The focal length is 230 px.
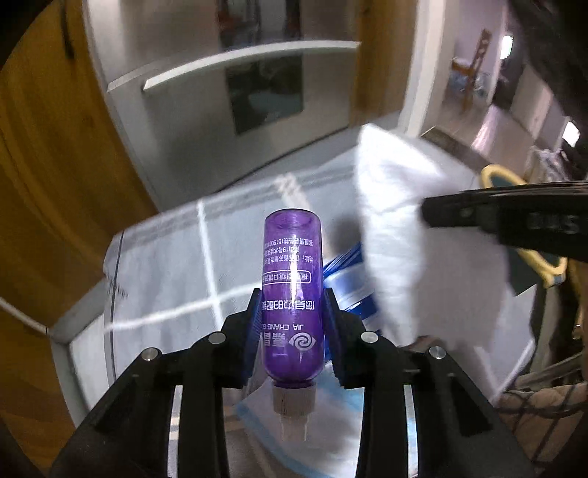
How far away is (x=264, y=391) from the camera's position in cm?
15.8

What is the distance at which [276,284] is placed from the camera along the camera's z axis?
10.4cm

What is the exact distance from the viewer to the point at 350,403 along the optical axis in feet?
0.485

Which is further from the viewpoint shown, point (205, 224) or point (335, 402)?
point (205, 224)

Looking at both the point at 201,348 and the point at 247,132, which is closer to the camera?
the point at 201,348

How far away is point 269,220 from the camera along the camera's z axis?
0.391ft

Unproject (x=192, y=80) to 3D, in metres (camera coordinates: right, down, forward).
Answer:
(-0.163, -0.264, 0.278)

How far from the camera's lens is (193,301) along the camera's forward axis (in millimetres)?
213

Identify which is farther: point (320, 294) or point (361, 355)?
point (320, 294)

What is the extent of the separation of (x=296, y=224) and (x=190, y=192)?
15.68 inches

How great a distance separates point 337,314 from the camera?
0.305ft

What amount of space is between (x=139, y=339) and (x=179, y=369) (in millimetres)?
179

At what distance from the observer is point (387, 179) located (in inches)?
5.49

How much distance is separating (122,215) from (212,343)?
405 mm

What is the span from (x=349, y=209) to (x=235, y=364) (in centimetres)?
24.5

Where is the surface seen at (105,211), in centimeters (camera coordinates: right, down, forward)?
(-33.7, -5.4, 30.6)

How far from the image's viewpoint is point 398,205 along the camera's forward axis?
132mm

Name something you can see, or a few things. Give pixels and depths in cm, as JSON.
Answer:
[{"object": "translucent purple plastic bottle", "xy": [292, 294], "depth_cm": 10.0}, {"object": "grey checked cloth", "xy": [165, 265], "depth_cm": 23.8}]
